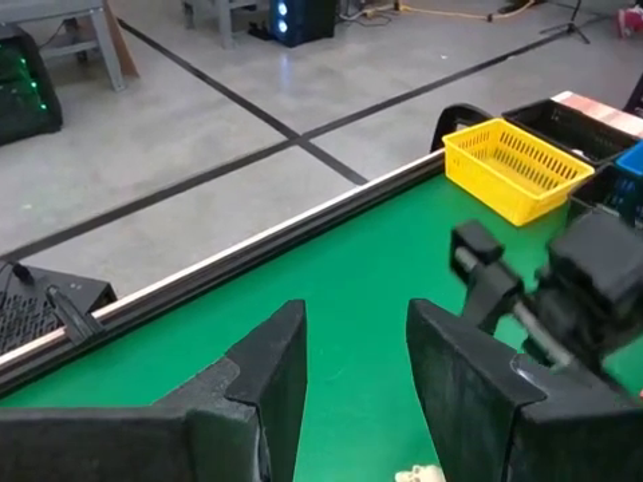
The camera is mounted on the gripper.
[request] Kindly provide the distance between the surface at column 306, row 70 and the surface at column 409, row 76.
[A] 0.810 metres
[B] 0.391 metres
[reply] A
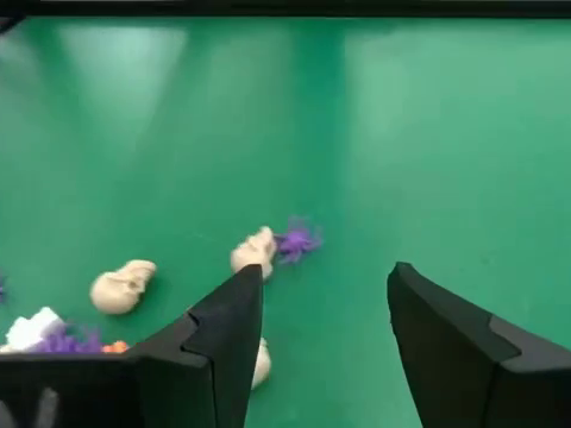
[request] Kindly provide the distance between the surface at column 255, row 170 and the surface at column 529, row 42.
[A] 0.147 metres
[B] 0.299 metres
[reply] B
